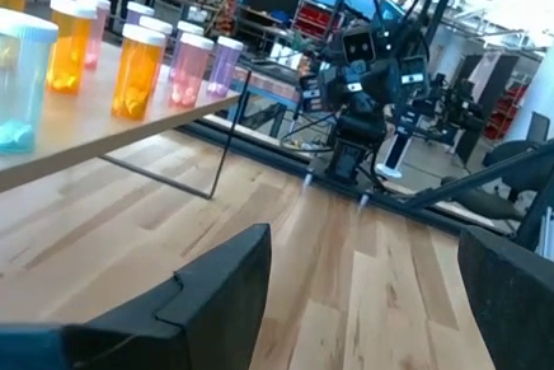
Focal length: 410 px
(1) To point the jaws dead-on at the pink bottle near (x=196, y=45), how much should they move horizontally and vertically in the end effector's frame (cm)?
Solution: left: 13.3 cm and up: 3.9 cm
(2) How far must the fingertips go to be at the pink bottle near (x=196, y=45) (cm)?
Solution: about 31.0 cm
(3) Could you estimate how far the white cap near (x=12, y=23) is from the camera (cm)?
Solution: about 17.7 cm
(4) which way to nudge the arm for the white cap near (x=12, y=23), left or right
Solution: left
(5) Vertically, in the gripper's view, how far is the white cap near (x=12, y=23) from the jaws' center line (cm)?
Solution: up: 5.6 cm
